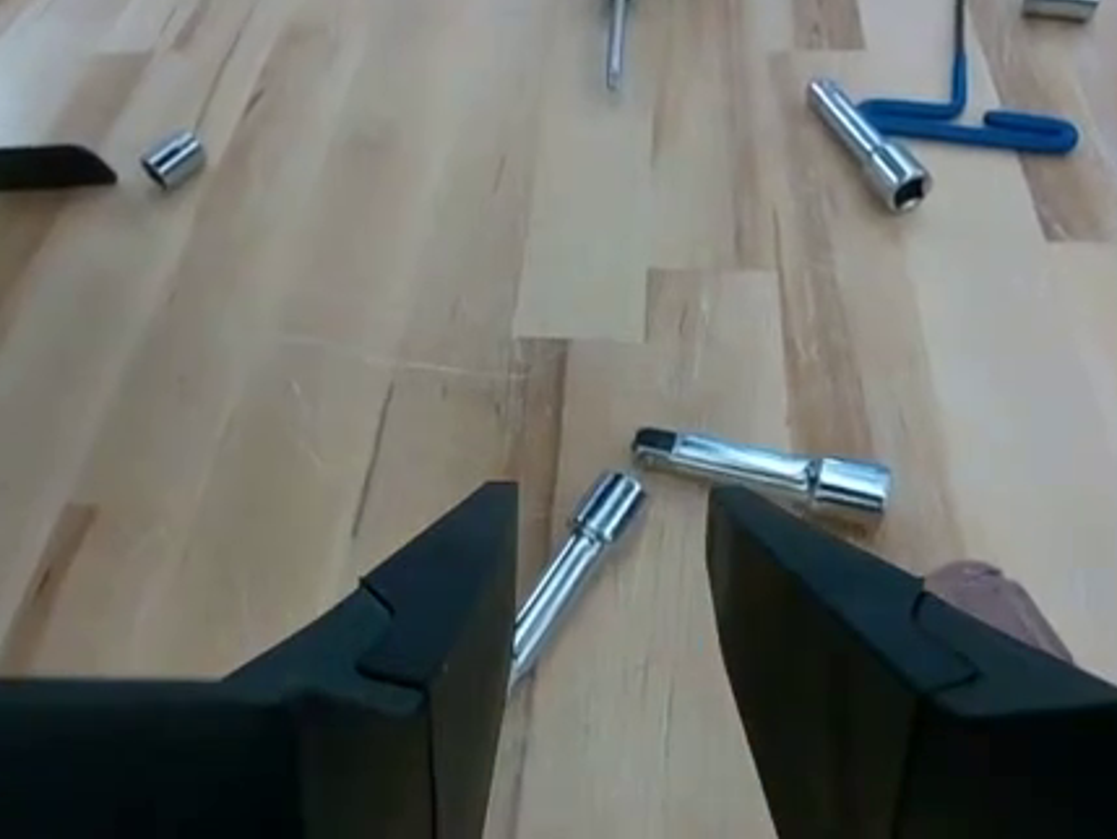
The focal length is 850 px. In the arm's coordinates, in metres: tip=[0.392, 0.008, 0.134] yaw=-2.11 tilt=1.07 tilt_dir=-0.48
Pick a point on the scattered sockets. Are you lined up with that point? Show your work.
Scattered sockets: at (766, 467)
Spot straight below the gripper: (639, 791)
Gap right in the image: about 0.041 m
Gap up in the image: about 0.079 m
Image right, in the arm's axes = (cos(yaw), sin(yaw)) = (cos(-2.11), sin(-2.11)) = (-0.513, -0.858)
Image up, in the arm's axes = (-sin(yaw), cos(yaw)) = (0.858, -0.513)
Move = gap right * image right + gap up * image up = 0.041 * (-0.513, -0.858) + 0.079 * (0.858, -0.513) = (0.047, -0.076) m
New position = tip + move = (0.392, 0.008) + (0.047, -0.076) = (0.439, -0.068) m
Distance to move = sqrt(0.047^2 + (-0.076)^2) = 0.089 m
Lined up (within 0.02 m)? 0.089 >= 0.02, so no
